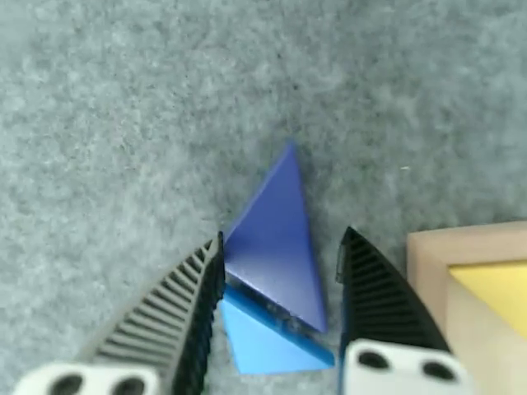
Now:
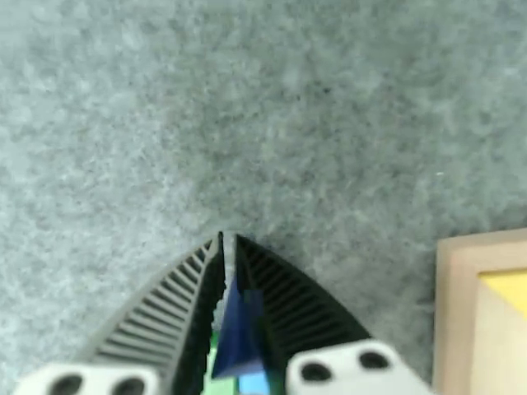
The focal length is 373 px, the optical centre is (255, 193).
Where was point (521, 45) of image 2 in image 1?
[476, 48]
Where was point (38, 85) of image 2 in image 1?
[32, 76]
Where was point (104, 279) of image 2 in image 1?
[78, 267]
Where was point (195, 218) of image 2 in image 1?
[170, 208]
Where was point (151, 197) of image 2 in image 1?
[129, 184]
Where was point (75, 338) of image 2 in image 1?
[46, 328]
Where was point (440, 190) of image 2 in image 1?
[408, 184]
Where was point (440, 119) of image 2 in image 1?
[403, 115]
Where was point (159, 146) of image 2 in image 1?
[139, 135]
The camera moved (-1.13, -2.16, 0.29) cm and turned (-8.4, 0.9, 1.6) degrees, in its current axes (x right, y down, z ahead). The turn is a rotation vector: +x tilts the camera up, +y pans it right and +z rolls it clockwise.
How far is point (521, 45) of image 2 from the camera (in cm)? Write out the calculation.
In image 1: (476, 48)
Lens distortion: small
Without the rotation = (476, 48) rotated by (8.4, -0.9, -1.6) degrees = (479, -24)
Parallax in y = -24 - 45 = -69 px
Pixels from centre = -24 - 193 = -217 px
Depth = (focal length × move down - pixels from centre × move ahead) / parallax = (373 × (-2.16) - (-217) × 0.29) / (-69) = (-805.68 - (-62.93)) / (-69) = -742.75 / (-69) = 10.8 cm
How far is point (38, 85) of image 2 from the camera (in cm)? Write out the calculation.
In image 1: (32, 76)
Lens distortion: small
Without the rotation = (32, 76) rotated by (8.4, -0.9, -1.6) degrees = (6, 18)
Parallax in y = 18 - 85 = -67 px
Pixels from centre = 18 - 193 = -175 px
Depth = (focal length × move down - pixels from centre × move ahead) / parallax = (373 × (-2.16) - (-175) × 0.29) / (-67) = (-805.68 - (-50.75)) / (-67) = -754.93 / (-67) = 11.3 cm
